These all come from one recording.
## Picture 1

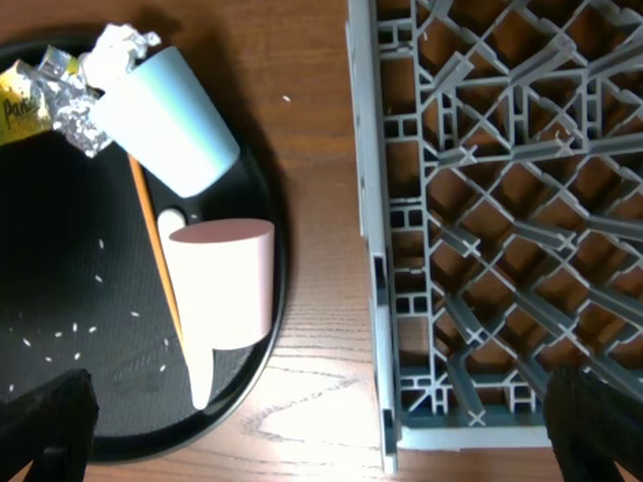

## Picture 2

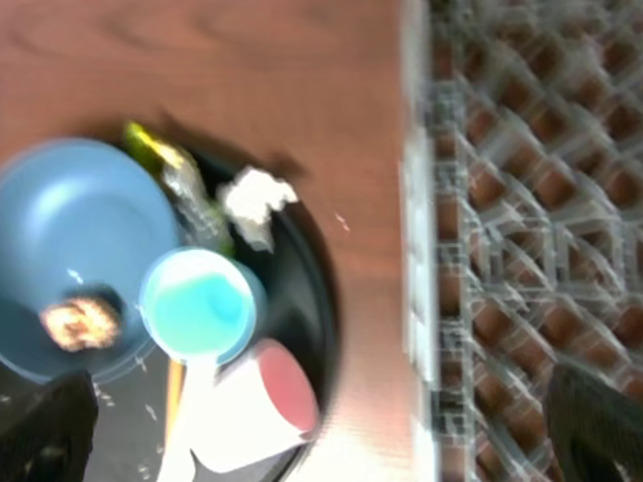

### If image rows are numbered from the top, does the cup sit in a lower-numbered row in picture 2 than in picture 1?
no

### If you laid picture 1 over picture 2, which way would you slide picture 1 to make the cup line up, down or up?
down

